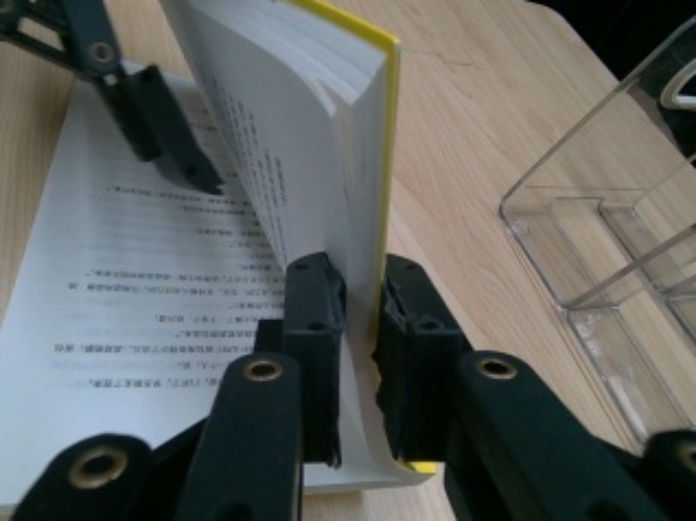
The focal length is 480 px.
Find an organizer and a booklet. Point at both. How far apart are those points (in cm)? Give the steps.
Organizer: pixel (662, 333), depth ≈ 29.4 cm
Booklet: pixel (149, 285), depth ≈ 20.3 cm
Gap in the image plane ≈ 29.0 cm
Depth gap = 29.4 − 20.3 = 9.1 cm
Total distance = √(gap in the image plane² + depth gap²) = √(29.0² + 9.1²) = 30.4 cm
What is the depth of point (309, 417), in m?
0.08
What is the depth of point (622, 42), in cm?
131.9
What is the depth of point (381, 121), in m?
0.08
